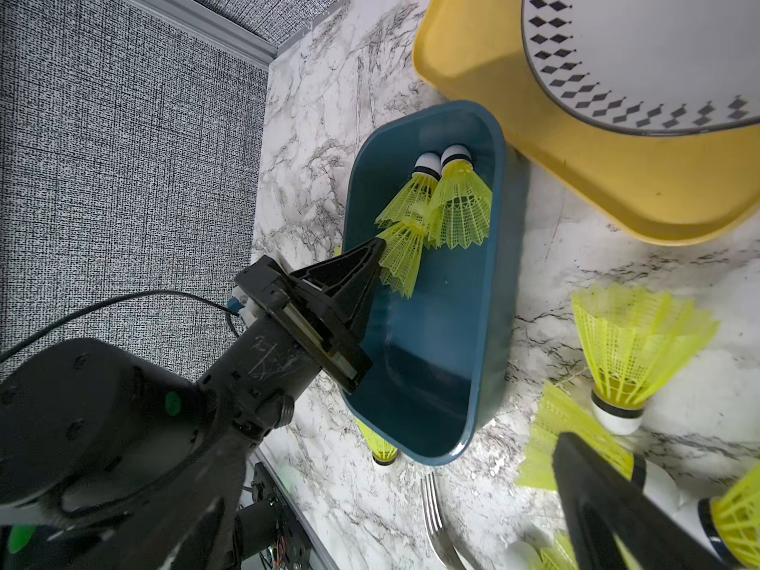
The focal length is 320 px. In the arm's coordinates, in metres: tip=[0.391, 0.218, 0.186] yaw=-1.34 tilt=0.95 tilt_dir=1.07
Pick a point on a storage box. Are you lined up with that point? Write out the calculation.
Storage box: pixel (451, 345)
Where the gripper would land if lowered vertically: (584, 380)
Gap right in the picture ≈ -0.111 m
Gap up in the picture ≈ 0.015 m
Picture right, in the arm's axes = (cos(yaw), sin(yaw)) = (cos(-1.34), sin(-1.34)) = (0.229, -0.973)
Picture up, in the arm's axes = (-sin(yaw), cos(yaw)) = (0.973, 0.229)
Move = gap right × picture right + gap up × picture up = -0.111 × (0.229, -0.973) + 0.015 × (0.973, 0.229) = (-0.011, 0.111) m
Goal = tip + move = (0.391, 0.218) + (-0.011, 0.111) = (0.380, 0.329) m
Length of the move = √((-0.011)² + 0.111²) = 0.112 m
Lined up (within 0.02 m)? 0.112 ≥ 0.02, so no
